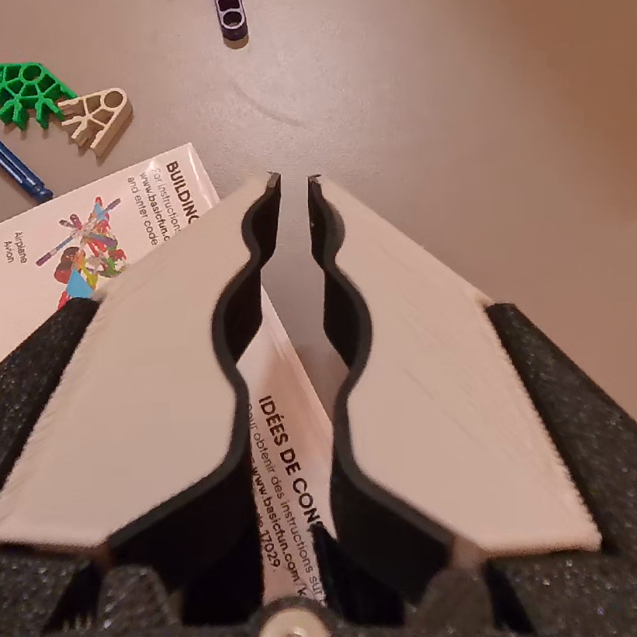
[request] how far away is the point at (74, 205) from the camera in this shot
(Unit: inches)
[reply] About 7.4in from the camera.
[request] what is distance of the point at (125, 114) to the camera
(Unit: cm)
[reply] Looks like 20.2cm.
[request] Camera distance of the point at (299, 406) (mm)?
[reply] About 178mm from the camera.
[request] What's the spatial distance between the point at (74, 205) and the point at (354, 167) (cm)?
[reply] It's about 9.0cm.
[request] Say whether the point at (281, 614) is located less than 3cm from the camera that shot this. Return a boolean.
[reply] false
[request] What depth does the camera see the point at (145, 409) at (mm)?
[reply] Maybe 78mm.
